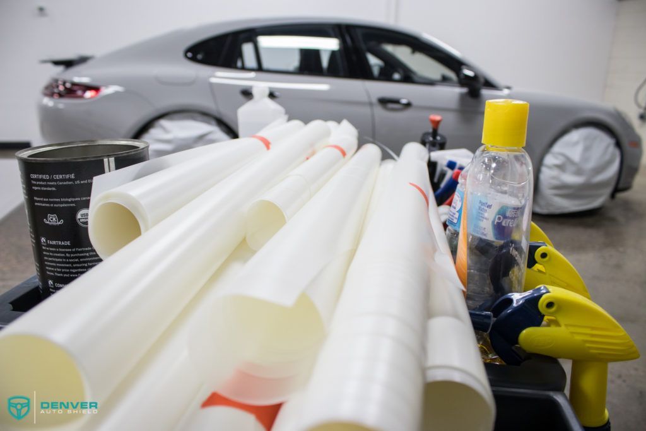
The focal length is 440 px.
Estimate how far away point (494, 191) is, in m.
0.634
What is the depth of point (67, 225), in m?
0.594
